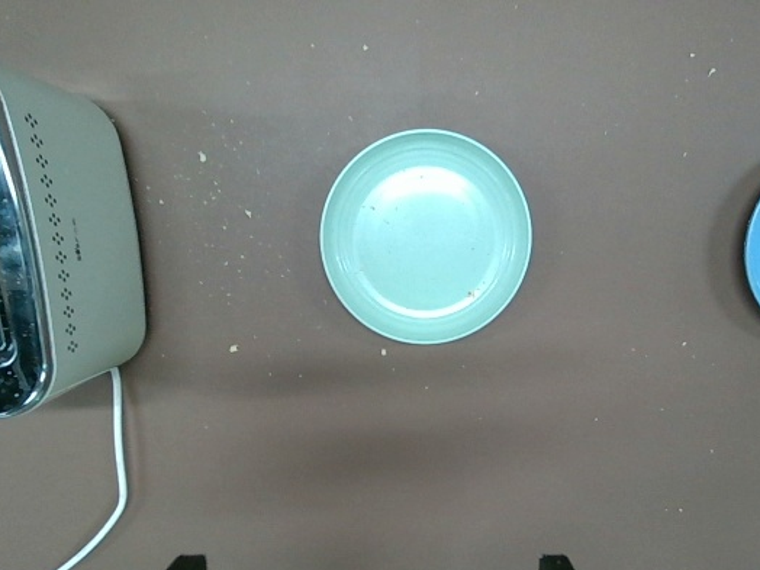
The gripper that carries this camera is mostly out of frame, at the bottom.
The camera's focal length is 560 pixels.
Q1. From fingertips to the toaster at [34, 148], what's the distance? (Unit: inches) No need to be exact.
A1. 15 inches.

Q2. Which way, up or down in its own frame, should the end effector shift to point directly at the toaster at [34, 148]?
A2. It's up in the gripper's frame.

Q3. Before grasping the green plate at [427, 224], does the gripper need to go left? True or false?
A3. False.

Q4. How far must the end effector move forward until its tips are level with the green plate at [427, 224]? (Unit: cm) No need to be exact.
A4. 39 centimeters.

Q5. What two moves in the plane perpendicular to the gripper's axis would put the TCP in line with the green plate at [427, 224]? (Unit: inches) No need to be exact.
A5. Right by 1 inch, up by 6 inches.

